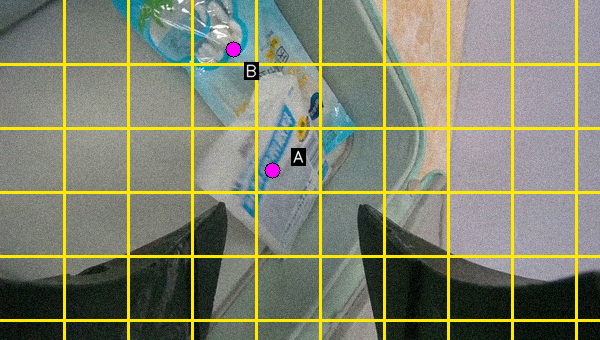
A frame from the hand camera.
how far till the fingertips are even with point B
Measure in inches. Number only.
4.0
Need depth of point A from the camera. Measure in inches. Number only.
8.0
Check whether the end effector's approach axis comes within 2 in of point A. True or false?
true
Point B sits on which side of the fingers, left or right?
left
